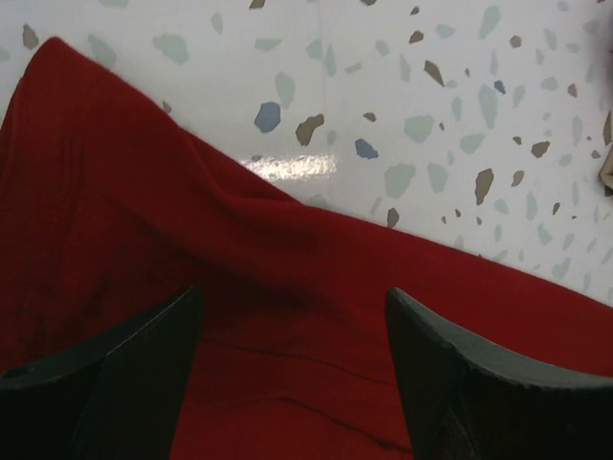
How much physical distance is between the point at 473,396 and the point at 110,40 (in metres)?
0.178

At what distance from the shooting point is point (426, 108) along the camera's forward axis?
21.9 centimetres

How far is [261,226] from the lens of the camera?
16.6 cm

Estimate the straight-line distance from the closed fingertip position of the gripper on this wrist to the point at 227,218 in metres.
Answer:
0.044

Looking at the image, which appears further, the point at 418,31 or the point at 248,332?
the point at 418,31

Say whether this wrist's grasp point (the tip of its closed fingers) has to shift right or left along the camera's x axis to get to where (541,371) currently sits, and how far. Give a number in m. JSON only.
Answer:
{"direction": "right", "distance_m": 0.052}

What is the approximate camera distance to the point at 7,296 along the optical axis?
0.142 meters

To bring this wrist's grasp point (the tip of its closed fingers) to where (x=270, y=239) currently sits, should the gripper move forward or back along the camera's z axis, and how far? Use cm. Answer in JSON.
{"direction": "forward", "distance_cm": 2.1}

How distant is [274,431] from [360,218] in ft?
0.398

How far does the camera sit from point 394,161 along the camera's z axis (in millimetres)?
214

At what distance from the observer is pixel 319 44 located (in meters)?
0.188

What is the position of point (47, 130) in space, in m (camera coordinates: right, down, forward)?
(-0.098, -0.038, 0.137)

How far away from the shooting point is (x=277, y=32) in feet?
0.586

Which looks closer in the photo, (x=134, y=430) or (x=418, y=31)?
(x=134, y=430)

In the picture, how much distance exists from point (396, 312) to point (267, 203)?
2.90 inches

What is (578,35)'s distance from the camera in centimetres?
26.3

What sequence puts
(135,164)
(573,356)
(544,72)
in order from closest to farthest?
(135,164), (544,72), (573,356)

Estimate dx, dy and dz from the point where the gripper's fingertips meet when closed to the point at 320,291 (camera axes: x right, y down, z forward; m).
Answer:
(0.012, 0.005, 0.037)

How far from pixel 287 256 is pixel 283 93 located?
0.080m

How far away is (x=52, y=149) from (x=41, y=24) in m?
0.050

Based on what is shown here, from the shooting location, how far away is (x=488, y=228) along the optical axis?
0.250m

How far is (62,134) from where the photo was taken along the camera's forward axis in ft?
0.455

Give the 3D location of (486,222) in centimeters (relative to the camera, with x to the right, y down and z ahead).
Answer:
(11.6, -0.7, 24.8)

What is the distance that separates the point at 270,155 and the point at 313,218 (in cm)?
3.9

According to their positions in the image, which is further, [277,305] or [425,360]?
[277,305]

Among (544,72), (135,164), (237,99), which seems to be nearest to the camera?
(135,164)

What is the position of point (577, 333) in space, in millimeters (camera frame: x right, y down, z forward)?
(194, 73, 270)
